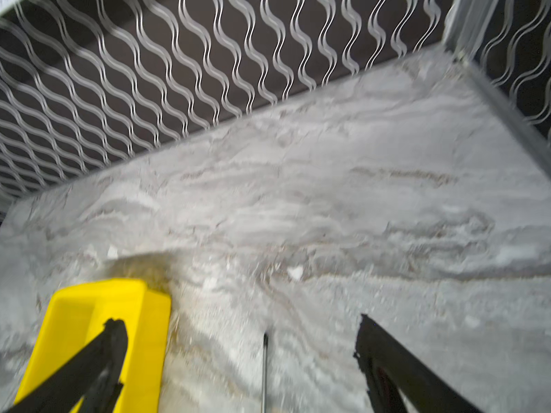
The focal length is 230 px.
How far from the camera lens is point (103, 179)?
51.8 cm

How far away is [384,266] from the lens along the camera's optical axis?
0.299 m

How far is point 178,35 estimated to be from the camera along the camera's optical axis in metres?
0.369

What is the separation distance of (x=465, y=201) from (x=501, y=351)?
0.145 metres

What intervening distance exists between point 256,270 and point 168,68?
0.380 metres

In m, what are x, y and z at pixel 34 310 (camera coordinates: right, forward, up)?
(-0.479, 0.402, -0.196)

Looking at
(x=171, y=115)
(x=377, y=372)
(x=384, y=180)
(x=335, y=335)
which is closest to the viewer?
(x=377, y=372)

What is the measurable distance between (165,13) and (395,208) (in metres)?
0.440

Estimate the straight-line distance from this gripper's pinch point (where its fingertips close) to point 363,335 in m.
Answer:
0.049

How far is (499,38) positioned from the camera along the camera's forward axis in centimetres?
39.3

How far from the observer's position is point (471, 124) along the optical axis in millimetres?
348

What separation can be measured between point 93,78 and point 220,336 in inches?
19.40

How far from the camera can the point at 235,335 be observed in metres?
0.304

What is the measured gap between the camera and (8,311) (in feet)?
1.373

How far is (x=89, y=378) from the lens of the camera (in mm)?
63

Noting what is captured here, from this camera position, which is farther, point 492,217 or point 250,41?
point 250,41

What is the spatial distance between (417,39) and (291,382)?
544 millimetres

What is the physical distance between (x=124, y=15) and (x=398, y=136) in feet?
1.517

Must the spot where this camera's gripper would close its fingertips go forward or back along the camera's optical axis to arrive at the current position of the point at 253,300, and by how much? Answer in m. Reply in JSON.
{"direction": "forward", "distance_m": 0.222}

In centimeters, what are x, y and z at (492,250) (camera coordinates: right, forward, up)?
(22.8, 28.3, -4.3)

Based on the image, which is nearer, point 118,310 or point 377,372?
point 377,372

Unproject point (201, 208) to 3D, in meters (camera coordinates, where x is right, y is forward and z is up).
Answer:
(-0.136, 0.405, -0.003)

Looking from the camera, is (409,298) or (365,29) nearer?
(409,298)

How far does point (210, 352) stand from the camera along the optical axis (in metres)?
0.301

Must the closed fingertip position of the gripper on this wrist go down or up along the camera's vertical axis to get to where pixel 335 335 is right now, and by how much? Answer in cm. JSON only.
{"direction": "down", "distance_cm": 9.0}

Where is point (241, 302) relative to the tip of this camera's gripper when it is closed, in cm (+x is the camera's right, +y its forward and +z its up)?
(-3.5, 22.5, -7.6)

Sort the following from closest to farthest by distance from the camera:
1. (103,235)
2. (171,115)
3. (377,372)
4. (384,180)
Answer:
(377,372) → (384,180) → (103,235) → (171,115)
